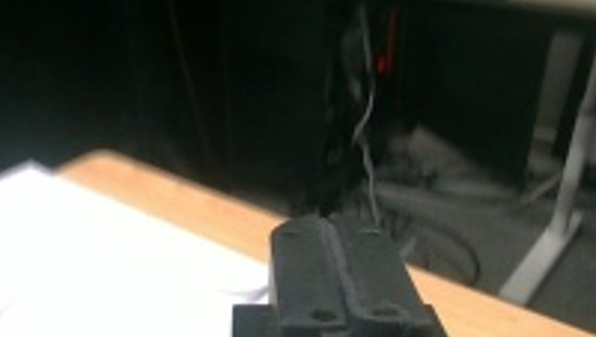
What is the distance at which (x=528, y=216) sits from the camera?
2.258 meters

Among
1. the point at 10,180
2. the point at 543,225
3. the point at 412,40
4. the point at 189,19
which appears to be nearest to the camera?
the point at 10,180

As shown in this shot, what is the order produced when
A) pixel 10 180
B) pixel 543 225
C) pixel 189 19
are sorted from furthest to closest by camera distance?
pixel 543 225
pixel 189 19
pixel 10 180

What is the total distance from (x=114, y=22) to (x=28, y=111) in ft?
1.062

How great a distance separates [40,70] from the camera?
5.133 ft

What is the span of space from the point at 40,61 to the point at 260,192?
2.725 ft

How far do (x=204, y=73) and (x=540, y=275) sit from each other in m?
1.143

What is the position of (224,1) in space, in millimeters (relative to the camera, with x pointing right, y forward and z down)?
(-213, 1889, -473)

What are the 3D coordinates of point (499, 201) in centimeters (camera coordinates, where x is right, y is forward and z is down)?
(70.5, 234.2, 12.1)

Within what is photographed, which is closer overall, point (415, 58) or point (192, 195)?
point (192, 195)

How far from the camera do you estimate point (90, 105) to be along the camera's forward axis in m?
1.732

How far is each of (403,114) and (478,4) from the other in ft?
4.476

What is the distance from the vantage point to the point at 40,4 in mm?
1548

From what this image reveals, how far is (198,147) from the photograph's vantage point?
1.994 meters

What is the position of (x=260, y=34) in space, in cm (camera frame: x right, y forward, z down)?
(-11.1, 189.0, -37.9)

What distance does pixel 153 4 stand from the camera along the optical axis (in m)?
1.712

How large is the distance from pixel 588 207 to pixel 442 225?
528mm

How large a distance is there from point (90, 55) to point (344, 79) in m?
0.843

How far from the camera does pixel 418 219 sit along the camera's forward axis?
7.338 ft

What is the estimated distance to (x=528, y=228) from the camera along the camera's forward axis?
86.41 inches

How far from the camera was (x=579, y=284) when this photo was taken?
6.220ft

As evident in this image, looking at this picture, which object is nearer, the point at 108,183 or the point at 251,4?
the point at 108,183

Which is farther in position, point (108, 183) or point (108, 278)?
point (108, 183)
